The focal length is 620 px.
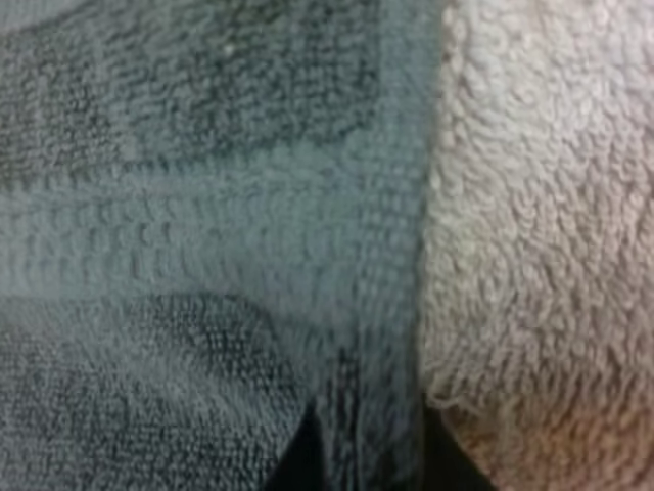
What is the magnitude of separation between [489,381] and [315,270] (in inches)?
1.45

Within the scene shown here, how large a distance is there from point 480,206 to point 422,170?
0.039ft

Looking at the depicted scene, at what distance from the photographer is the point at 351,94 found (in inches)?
4.55

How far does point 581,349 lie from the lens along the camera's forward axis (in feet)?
0.344

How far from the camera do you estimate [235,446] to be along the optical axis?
13.4 cm

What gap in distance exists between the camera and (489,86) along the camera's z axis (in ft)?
0.351

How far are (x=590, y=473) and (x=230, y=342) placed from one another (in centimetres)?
7.4

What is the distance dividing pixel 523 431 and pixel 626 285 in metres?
0.030

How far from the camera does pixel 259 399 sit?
5.13 inches

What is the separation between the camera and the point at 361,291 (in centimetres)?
11.2

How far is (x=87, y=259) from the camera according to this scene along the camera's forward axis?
0.478 ft

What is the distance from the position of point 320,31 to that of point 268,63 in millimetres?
12

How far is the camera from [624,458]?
0.106 metres

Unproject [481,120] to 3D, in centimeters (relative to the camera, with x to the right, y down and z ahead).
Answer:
(2.5, -2.3, 10.8)

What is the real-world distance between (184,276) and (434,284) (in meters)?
0.057

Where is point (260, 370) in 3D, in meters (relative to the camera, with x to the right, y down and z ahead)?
(-0.015, 0.024, 0.130)

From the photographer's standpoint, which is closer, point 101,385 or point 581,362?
point 581,362

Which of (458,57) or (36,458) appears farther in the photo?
(36,458)

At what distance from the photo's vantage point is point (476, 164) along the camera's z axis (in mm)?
108

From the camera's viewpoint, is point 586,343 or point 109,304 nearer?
point 586,343

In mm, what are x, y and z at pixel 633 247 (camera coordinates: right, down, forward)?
(48, -1, 101)
